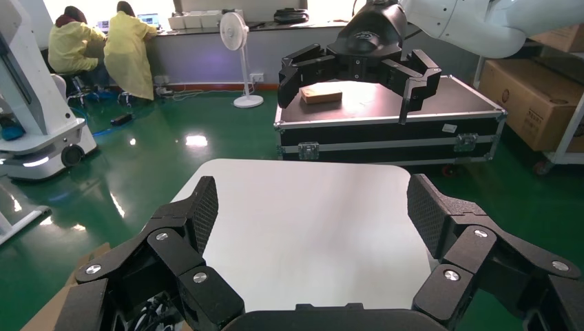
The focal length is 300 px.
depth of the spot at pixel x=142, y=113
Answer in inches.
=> approx. 121 in
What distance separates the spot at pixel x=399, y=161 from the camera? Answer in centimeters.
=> approx. 178 cm
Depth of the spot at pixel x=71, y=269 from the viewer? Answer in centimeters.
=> approx. 146 cm
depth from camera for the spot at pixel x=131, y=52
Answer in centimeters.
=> approx. 317 cm
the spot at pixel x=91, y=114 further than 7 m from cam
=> no
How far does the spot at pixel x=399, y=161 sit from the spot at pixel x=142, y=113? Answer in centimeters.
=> approx. 261 cm
